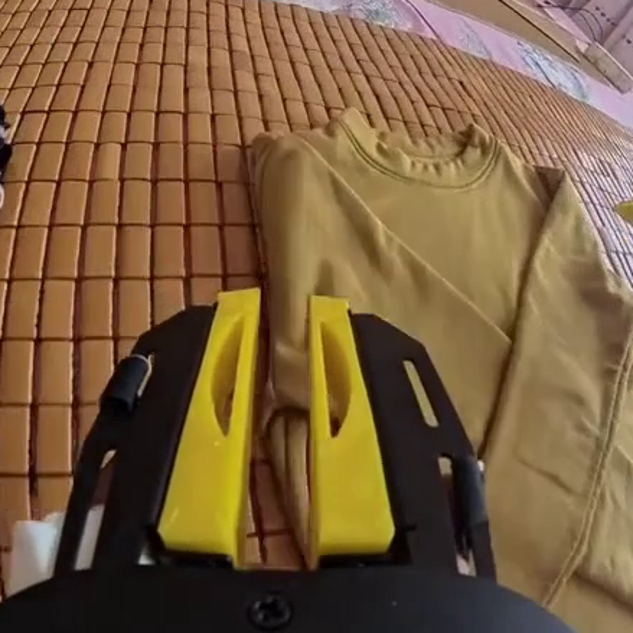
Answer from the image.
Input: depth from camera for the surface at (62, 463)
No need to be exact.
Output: ~18 cm
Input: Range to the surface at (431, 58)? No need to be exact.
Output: ~50 cm
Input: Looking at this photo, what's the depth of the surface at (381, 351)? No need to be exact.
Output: ~10 cm
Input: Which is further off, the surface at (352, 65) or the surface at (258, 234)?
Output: The surface at (352, 65)
